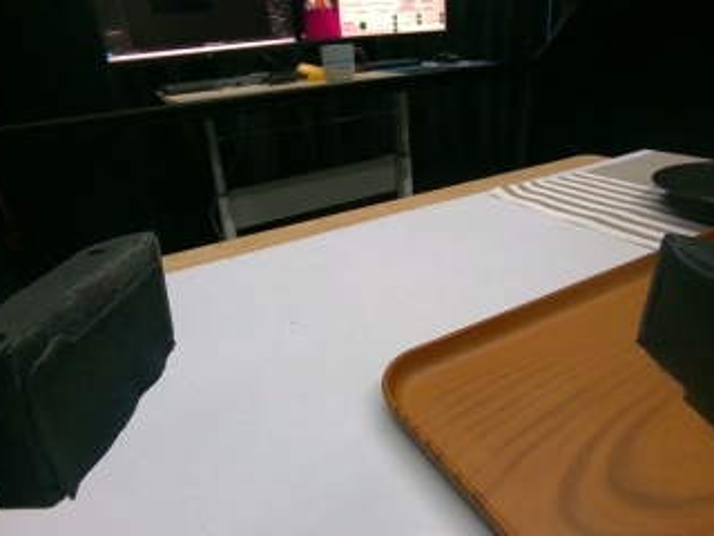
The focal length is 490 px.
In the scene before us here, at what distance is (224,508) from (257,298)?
19.1 cm

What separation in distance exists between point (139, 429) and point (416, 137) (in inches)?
77.23

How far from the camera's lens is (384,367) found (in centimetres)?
28.2

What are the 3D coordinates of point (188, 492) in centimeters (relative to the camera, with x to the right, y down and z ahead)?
(-7.3, 9.8, 21.3)

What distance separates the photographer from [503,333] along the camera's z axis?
29.4cm

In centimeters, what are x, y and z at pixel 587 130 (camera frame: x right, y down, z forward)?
(56.1, -33.4, 115.7)

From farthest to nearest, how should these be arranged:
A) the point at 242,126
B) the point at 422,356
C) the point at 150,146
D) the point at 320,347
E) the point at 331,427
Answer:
the point at 242,126, the point at 150,146, the point at 320,347, the point at 422,356, the point at 331,427

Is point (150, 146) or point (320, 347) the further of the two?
point (150, 146)

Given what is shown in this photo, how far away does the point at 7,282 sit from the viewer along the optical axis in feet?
4.821

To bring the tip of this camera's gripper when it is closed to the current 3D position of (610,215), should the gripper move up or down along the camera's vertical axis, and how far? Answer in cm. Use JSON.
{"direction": "up", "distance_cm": 5.4}

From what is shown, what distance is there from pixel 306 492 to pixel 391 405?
56 millimetres

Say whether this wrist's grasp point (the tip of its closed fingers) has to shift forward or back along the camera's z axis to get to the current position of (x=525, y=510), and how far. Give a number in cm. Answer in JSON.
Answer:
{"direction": "forward", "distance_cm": 7.5}

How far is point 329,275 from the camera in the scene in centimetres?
40.3

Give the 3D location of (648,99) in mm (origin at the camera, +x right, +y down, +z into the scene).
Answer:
(601, -348, 975)

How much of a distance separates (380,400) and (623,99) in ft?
3.488

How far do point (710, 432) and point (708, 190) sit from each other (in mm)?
348

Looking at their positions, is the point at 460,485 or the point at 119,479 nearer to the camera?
the point at 460,485

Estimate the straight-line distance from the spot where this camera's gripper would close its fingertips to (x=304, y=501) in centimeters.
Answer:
13.7

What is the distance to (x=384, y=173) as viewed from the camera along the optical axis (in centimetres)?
188.4

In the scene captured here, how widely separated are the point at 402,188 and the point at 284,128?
19.55 inches

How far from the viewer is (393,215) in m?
0.535

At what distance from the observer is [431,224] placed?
19.37 inches

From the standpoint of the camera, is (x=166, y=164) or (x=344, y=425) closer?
(x=344, y=425)

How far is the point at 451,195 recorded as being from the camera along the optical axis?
0.597m

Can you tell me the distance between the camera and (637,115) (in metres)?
1.010

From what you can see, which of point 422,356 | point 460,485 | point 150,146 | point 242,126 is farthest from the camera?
point 242,126

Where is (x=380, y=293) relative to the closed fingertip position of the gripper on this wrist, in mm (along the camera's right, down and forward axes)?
(5, 17, 256)
